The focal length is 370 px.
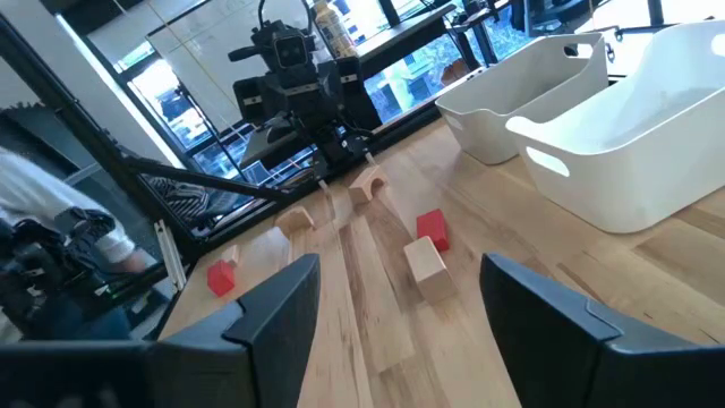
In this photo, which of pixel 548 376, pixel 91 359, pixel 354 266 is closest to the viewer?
pixel 91 359

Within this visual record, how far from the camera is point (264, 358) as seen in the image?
0.063m

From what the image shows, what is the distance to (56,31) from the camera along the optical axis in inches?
89.29

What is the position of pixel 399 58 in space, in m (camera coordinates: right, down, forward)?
(0.088, -0.444, 1.108)

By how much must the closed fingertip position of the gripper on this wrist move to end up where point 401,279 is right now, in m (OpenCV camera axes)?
(0.022, 0.058, 0.273)

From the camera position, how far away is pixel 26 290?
705 mm

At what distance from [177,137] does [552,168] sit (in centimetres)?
297.8

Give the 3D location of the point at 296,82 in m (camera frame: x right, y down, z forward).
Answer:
(-0.112, -0.187, 0.557)

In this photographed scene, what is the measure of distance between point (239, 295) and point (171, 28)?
265.2 cm

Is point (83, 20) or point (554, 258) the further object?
point (83, 20)

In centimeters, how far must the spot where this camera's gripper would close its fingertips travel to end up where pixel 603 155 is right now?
20.8

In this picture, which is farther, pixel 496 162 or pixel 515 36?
pixel 515 36

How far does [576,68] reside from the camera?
1.683 ft

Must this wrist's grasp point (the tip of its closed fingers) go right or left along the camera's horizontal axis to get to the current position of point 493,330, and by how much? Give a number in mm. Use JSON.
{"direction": "right", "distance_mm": 22}

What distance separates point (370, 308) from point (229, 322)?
0.316m

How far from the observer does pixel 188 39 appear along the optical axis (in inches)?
99.76

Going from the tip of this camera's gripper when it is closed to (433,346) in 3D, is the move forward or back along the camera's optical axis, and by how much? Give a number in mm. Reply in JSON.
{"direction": "forward", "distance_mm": 185}

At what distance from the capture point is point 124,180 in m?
0.672

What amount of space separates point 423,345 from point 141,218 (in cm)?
69.2

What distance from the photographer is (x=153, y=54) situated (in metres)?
2.578

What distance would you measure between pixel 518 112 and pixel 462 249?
19.2cm

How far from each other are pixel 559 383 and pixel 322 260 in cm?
44.4

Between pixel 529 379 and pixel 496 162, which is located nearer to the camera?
pixel 529 379

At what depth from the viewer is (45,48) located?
2205 mm

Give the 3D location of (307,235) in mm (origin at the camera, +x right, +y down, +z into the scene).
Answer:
(-100, 48, 592)

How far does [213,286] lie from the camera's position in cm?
56.6

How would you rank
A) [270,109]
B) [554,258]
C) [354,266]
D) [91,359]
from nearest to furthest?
[91,359] → [554,258] → [354,266] → [270,109]
